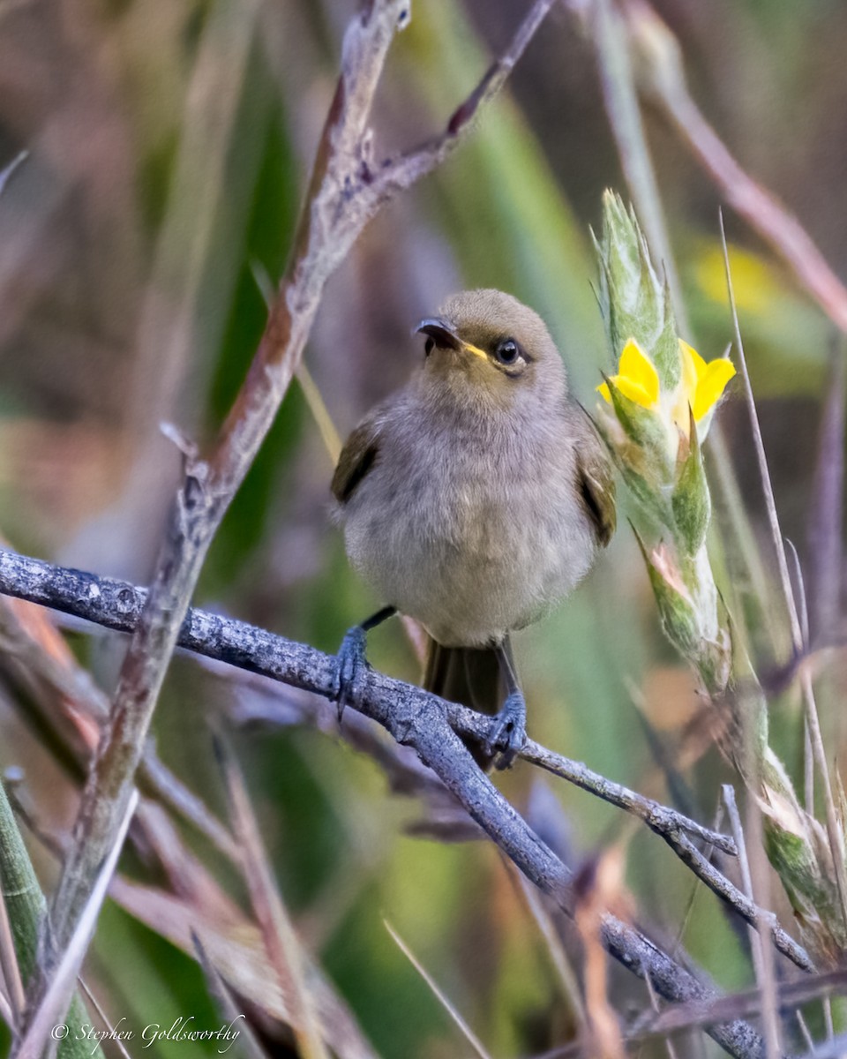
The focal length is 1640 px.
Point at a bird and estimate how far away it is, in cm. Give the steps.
Location: (475, 501)
Edges: (480, 763), (492, 289)
Apparent span = √((492 - 480)² + (763 - 289)²) = 474 px
Physical span ≈ 9.0 cm
Distance from the camera = focal length × physical span / apparent span = 1640 × 9.0 / 474 = 31.1 cm
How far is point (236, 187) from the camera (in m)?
0.32
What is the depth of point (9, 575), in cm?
24.5
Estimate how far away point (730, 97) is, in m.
0.33
